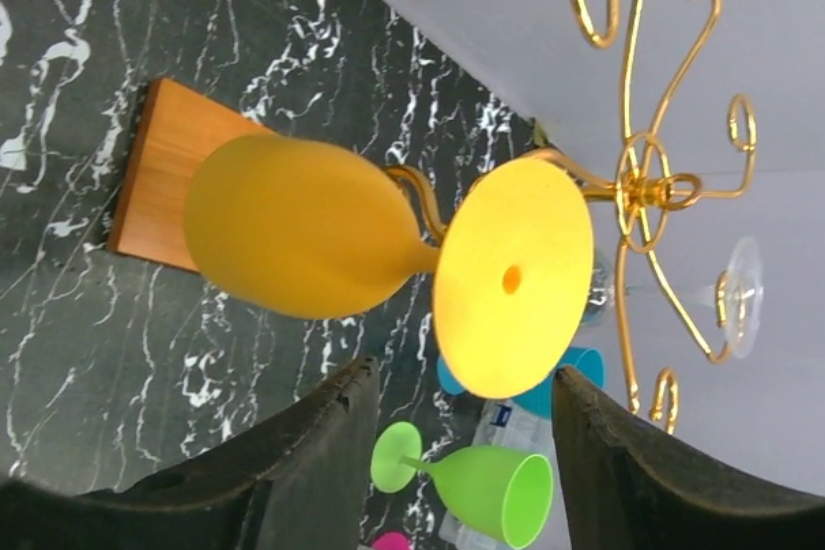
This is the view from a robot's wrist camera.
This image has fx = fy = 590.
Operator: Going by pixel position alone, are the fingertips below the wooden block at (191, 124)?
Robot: Yes
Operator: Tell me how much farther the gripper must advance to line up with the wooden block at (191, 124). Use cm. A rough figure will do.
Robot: 27 cm
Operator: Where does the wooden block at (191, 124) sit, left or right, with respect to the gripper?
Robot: Left
